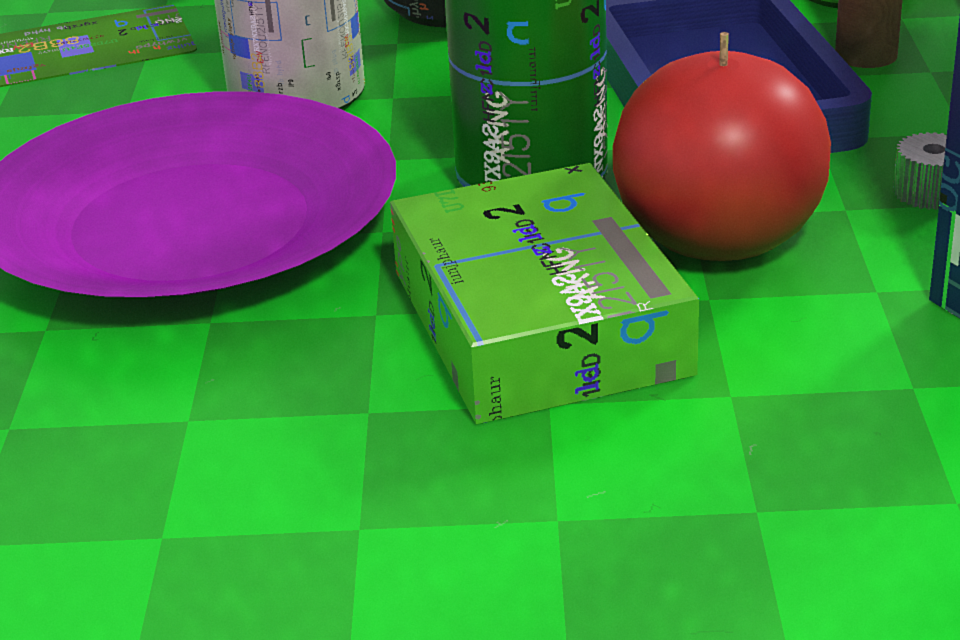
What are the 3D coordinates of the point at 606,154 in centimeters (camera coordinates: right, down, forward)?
(4.4, -5.7, 59.6)

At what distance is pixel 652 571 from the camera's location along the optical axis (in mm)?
433

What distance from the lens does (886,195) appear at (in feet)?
1.92

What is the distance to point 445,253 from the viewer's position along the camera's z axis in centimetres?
51.4

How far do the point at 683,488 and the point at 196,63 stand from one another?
1.098 ft

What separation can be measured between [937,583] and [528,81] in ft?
0.71

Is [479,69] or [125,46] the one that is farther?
[125,46]

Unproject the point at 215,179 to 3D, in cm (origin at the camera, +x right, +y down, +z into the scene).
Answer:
(-9.3, -5.0, 61.2)

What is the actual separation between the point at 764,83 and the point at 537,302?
4.06 inches

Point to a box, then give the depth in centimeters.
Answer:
[543,292], 49.3 centimeters

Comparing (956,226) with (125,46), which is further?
(125,46)

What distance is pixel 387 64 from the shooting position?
696 millimetres

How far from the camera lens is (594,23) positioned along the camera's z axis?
56.0cm

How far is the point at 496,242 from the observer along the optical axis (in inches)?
20.40

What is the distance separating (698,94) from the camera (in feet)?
1.71

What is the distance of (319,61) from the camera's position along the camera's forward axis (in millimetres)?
640

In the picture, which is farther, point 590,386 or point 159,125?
point 159,125

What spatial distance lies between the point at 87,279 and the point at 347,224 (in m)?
0.08
